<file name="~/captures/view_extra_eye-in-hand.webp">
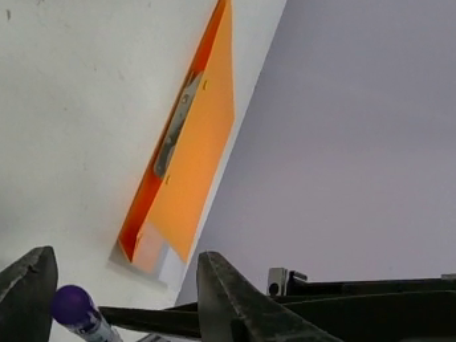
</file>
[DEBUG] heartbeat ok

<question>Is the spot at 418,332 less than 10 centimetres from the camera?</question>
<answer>no</answer>
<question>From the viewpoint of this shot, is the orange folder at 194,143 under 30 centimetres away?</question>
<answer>no</answer>
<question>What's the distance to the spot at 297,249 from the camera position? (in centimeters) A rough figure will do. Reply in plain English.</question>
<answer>From where the picture was taken, the spot at 297,249 is about 87 centimetres away.</answer>
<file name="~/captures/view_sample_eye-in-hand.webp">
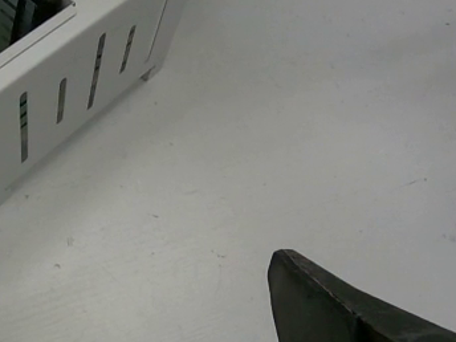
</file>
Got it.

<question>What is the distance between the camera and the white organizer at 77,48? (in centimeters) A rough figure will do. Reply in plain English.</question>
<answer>The white organizer at 77,48 appears at a camera distance of 28 centimetres.</answer>
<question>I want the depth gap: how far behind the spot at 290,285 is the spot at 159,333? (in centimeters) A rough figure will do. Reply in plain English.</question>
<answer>The depth of the spot at 159,333 minus the depth of the spot at 290,285 comes out to 22 centimetres.</answer>
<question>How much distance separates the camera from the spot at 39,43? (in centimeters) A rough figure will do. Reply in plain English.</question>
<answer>The spot at 39,43 appears at a camera distance of 26 centimetres.</answer>
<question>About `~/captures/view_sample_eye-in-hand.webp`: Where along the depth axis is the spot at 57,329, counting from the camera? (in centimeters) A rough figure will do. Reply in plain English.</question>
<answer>The spot at 57,329 sits 32 centimetres from the camera.</answer>
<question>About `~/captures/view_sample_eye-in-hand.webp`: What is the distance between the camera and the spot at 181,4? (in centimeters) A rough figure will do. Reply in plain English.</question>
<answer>The camera is separated from the spot at 181,4 by 37 centimetres.</answer>
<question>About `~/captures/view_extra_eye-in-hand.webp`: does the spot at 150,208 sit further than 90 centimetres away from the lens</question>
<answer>no</answer>
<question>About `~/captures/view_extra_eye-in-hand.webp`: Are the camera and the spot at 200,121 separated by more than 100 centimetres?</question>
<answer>no</answer>
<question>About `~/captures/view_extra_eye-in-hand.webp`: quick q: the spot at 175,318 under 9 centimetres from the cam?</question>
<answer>no</answer>
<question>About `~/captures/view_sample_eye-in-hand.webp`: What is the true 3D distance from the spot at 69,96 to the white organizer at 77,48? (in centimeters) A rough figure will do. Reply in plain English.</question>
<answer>The straight-line distance between the spot at 69,96 and the white organizer at 77,48 is 4 centimetres.</answer>
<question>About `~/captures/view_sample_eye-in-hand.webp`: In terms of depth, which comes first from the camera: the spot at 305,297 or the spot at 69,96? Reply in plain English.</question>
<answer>In the depth comparison of the spot at 305,297 and the spot at 69,96, the closer one is the spot at 305,297.</answer>
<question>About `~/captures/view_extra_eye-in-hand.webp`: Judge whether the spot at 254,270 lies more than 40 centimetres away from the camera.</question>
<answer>yes</answer>
